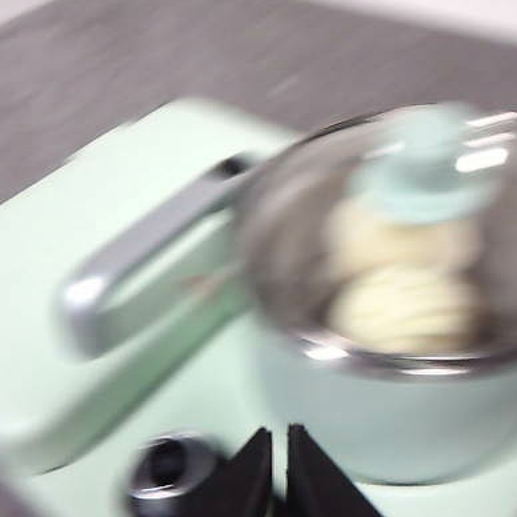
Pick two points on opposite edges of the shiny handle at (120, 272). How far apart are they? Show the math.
Physical size ≈ 11.1 cm
Endpoints: (68, 335), (208, 169)
Size in the image = √((208 − 68)² + (335 − 169)²) = 217 px
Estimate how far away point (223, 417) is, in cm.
30.0
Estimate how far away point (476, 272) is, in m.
0.298
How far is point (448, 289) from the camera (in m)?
0.260
